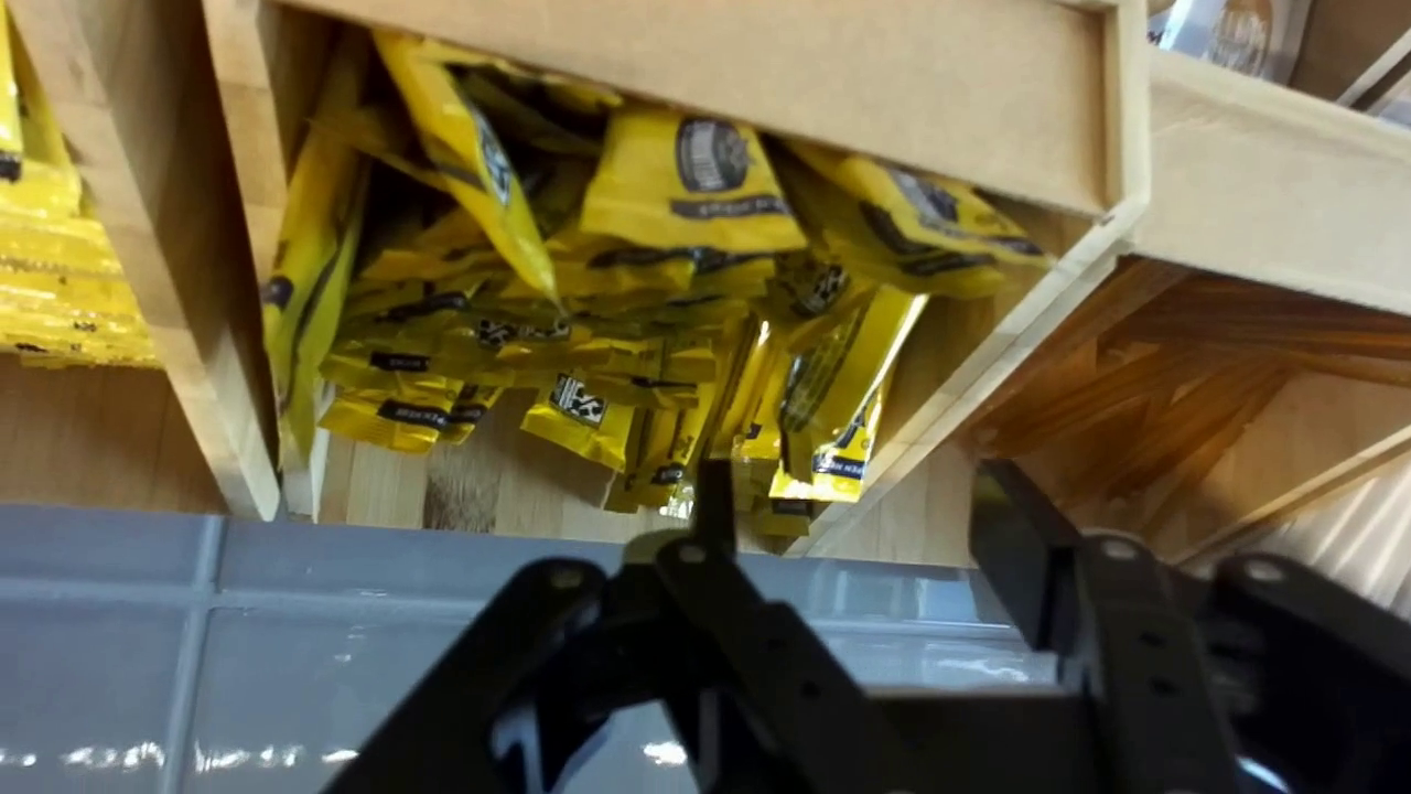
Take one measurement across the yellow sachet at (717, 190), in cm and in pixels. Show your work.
Real size ≈ 2.8 cm
Edge pixels: (600, 163), (789, 207)
Size in the image = sqrt((789 - 600)^2 + (207 - 163)^2) = 194 px
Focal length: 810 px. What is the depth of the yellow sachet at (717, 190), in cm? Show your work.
Depth = focal length * real size / size in the image = 810 * 2.8 / 194 = 11.7 cm
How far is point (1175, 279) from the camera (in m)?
0.23
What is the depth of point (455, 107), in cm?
10.0
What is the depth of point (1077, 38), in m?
0.16
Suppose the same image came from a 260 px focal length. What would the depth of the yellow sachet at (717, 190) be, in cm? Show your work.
Depth = focal length * real size / size in the image = 260 * 2.8 / 194 = 3.8 cm
